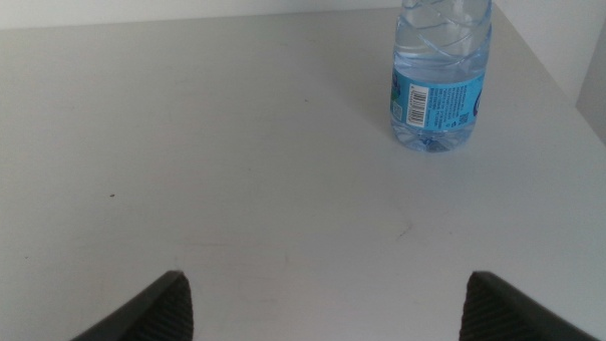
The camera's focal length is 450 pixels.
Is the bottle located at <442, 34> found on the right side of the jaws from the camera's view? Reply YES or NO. YES
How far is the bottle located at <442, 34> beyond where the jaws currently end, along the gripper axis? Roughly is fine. 8 in
